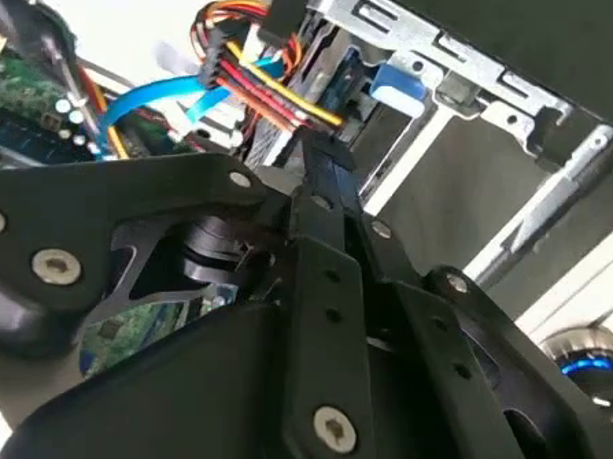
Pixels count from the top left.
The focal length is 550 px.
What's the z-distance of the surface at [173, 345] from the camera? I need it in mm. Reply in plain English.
74 mm.

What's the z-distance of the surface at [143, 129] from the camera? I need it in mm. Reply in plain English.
279 mm.

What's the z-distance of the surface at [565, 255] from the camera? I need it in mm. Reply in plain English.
184 mm.

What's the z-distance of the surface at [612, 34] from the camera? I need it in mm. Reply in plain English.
141 mm.

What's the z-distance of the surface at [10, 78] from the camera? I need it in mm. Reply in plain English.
305 mm.

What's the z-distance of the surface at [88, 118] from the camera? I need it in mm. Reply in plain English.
259 mm.

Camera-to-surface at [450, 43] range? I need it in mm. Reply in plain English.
It's 146 mm away.

